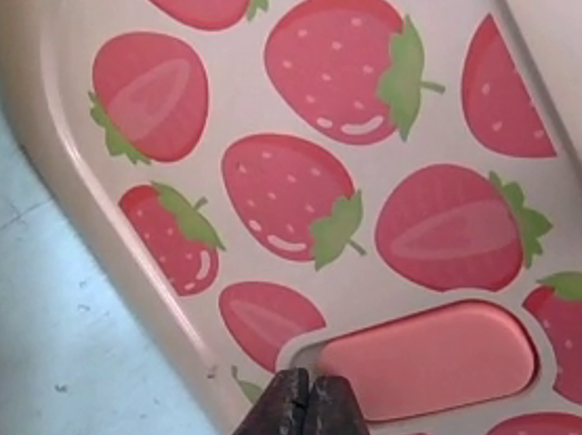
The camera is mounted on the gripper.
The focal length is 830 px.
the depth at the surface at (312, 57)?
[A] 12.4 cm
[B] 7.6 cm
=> [A] 12.4 cm
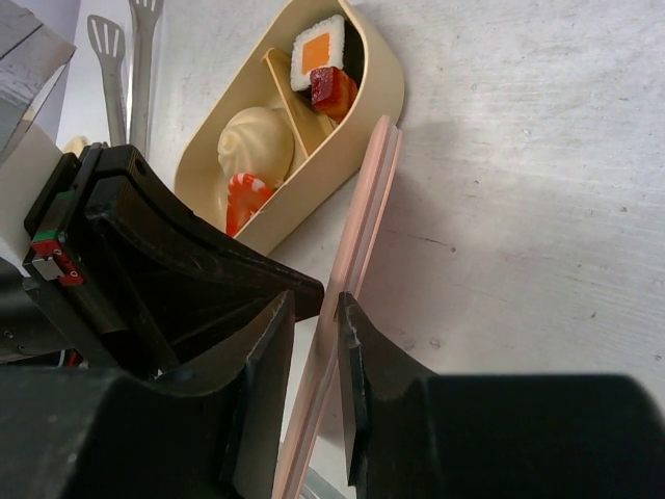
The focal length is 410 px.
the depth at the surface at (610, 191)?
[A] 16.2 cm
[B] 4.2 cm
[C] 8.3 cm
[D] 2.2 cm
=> [A] 16.2 cm
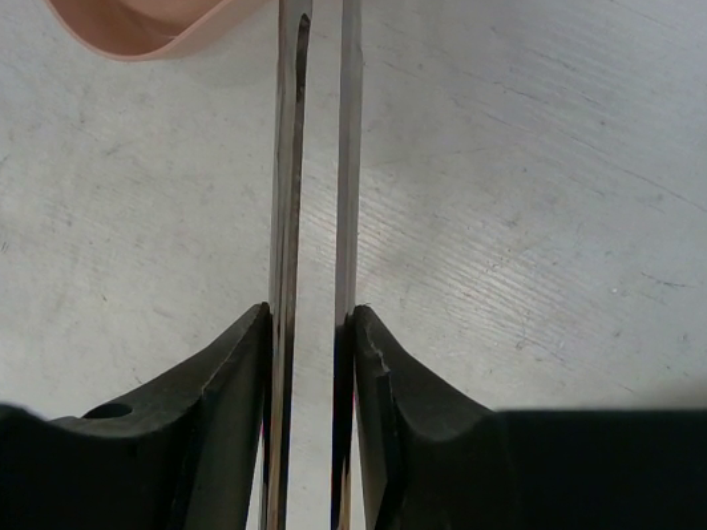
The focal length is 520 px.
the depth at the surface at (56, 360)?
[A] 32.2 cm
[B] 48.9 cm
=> [A] 32.2 cm
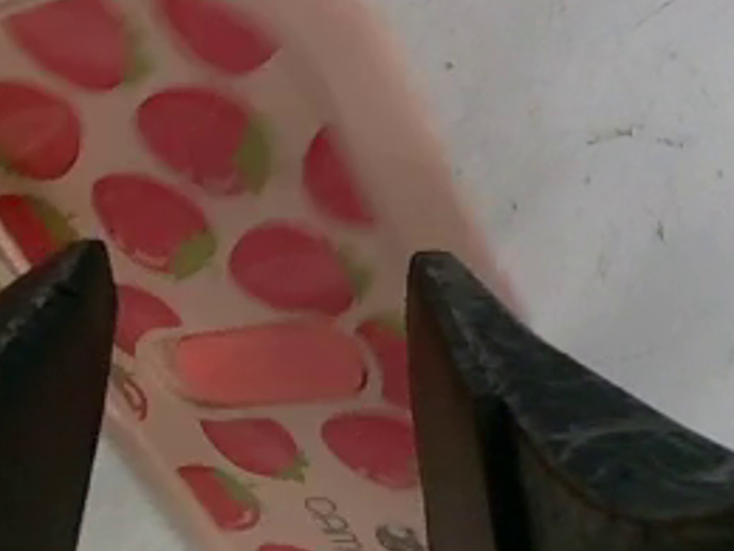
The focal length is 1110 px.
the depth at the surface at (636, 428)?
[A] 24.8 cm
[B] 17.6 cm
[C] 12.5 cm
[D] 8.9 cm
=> [D] 8.9 cm
